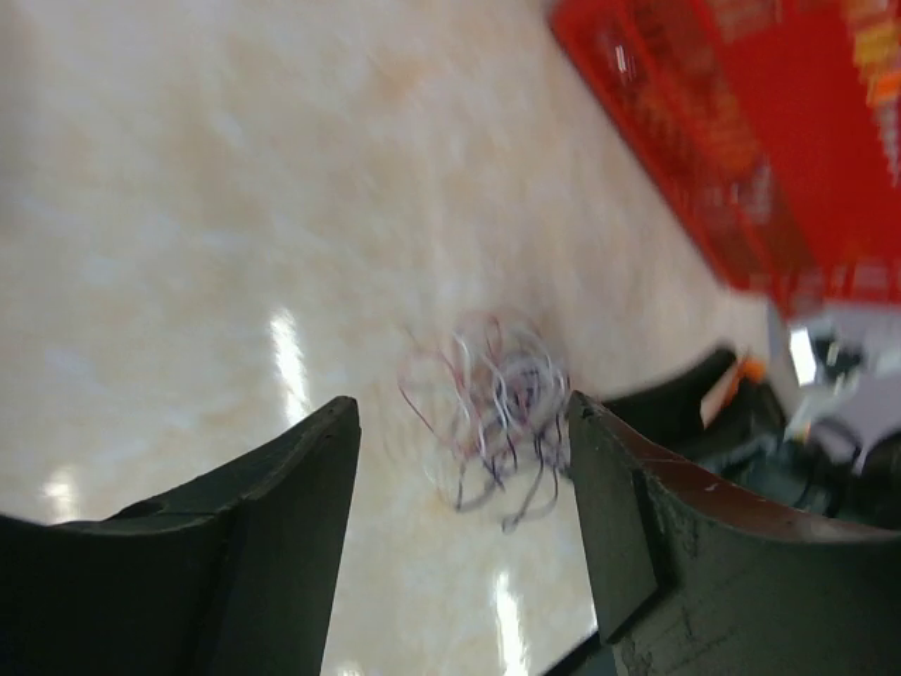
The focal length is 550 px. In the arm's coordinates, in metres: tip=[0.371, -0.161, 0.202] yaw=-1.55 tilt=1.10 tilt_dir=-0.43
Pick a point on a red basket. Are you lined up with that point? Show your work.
Red basket: pixel (755, 106)
Where the gripper would land if lowered vertically: (242, 392)
Offset right in the picture ≈ 0.314 m
Offset up in the picture ≈ 0.201 m
Picture right, in the arm's axes = (cos(yaw), sin(yaw)) = (cos(-1.55), sin(-1.55)) = (0.021, -1.000)
Picture up, in the arm's axes = (-sin(yaw), cos(yaw)) = (1.000, 0.021)
Move = offset right * picture right + offset up * picture up = 0.314 * (0.021, -1.000) + 0.201 * (1.000, 0.021) = (0.208, -0.310) m
Target = tip + move = (0.371, -0.161) + (0.208, -0.310) = (0.579, -0.471) m
Distance to move = sqrt(0.208^2 + (-0.310)^2) = 0.373 m
Lined up (within 0.02 m)? 0.373 >= 0.02, so no
